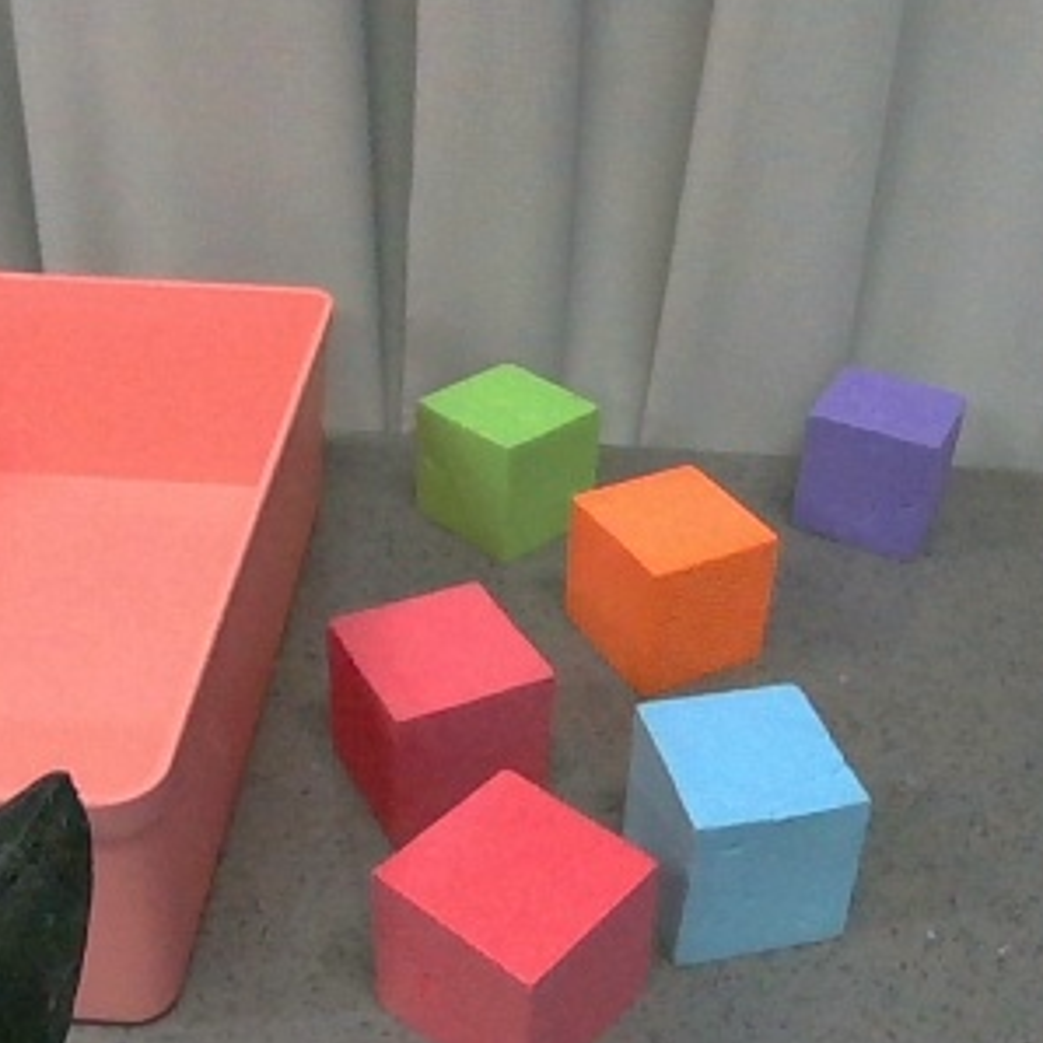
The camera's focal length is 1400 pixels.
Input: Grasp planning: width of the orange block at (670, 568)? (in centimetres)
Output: 9.3
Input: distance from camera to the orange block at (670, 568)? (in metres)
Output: 0.532
